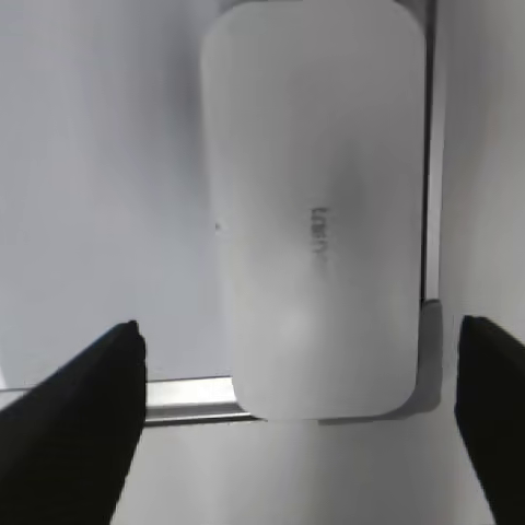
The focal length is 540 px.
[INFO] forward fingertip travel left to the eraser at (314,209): 2 in.
